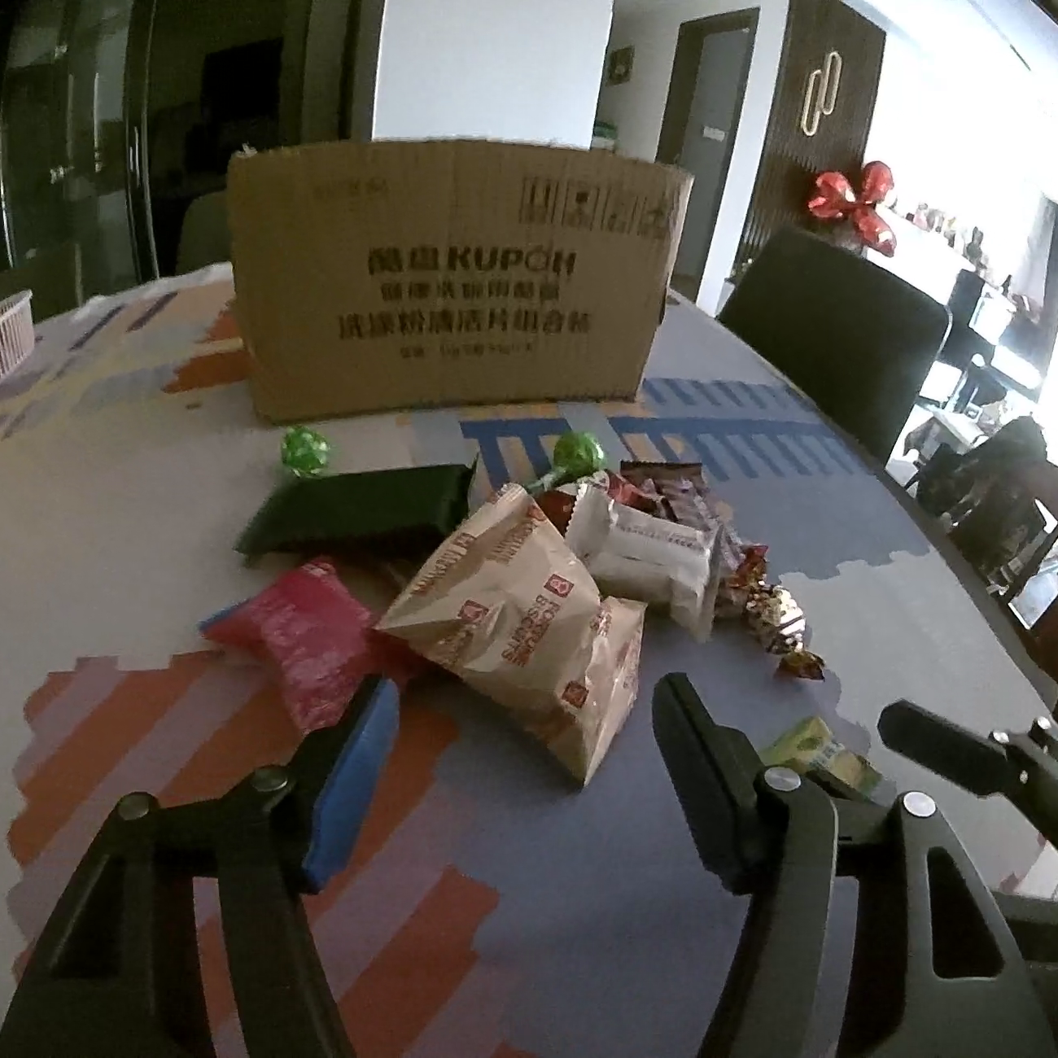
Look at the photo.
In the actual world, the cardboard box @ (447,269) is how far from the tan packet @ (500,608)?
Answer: The distance is about 17.2cm.
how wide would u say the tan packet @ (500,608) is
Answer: About 4.6cm across.
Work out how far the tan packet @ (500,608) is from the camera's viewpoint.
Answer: It's 13.6cm away.
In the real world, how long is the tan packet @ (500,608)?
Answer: 7.8cm or so.
